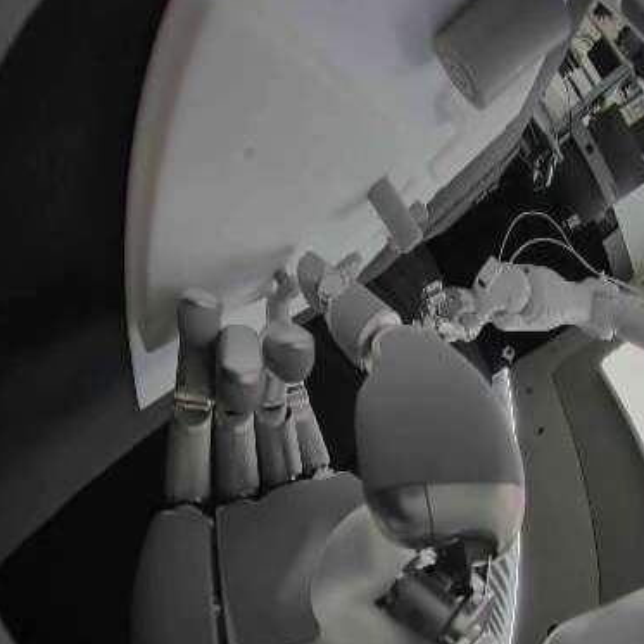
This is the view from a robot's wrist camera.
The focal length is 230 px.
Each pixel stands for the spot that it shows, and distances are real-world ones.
direct distance the point at 461,149–the point at 294,142 - 8.5 in
the point at 161,337 camera range - 3.5 in
deeper of the point at 294,142 and the point at 323,235 - the point at 323,235
